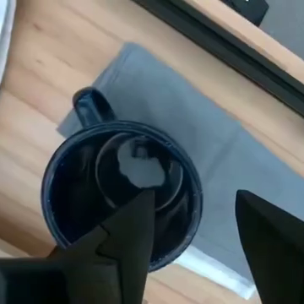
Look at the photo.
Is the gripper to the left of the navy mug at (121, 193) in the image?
No.
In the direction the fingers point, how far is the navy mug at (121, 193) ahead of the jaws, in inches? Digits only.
4.3
